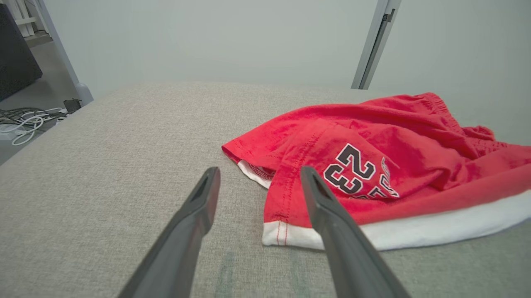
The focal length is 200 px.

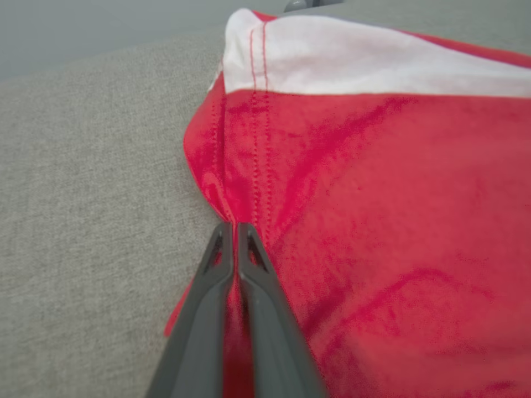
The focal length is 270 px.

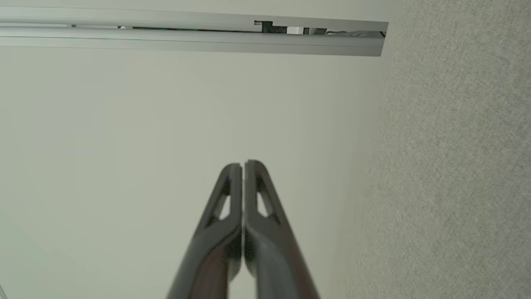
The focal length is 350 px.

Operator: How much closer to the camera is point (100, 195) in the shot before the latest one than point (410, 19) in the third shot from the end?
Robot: 47.4 cm
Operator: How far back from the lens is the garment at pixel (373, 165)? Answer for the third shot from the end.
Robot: about 16.7 cm
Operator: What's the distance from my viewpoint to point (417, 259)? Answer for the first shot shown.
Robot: about 15.1 cm
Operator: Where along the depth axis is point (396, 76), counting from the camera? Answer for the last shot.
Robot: about 34.4 cm
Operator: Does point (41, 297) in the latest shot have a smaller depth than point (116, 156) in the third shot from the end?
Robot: no
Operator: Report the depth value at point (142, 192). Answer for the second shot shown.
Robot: about 11.1 cm
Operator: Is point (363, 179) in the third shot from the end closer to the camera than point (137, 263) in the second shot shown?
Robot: no
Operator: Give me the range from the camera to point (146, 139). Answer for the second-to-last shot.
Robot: about 12.7 cm
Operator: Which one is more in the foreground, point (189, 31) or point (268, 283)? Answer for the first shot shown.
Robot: point (268, 283)
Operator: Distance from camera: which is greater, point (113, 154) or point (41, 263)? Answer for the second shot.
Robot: point (113, 154)
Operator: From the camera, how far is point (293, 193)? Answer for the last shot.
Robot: about 81.8 cm
